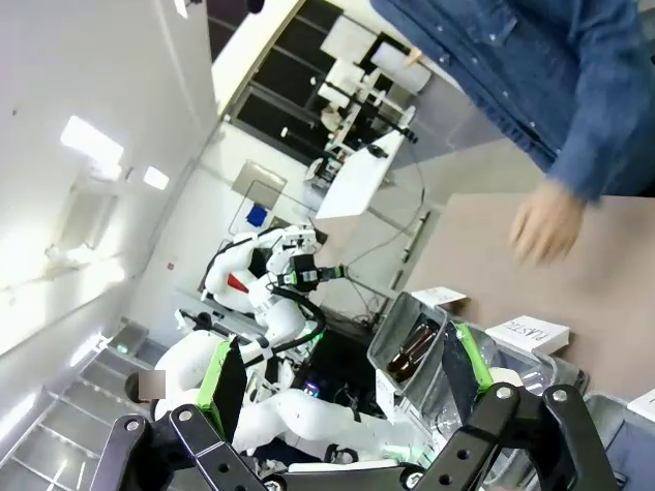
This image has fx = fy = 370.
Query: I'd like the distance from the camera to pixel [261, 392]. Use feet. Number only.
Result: 6.8
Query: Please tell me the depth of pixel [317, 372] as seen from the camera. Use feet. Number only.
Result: 7.0
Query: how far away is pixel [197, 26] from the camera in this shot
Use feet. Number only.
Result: 8.9
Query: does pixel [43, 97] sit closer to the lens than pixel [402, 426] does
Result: No
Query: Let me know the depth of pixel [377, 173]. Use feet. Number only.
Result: 6.8
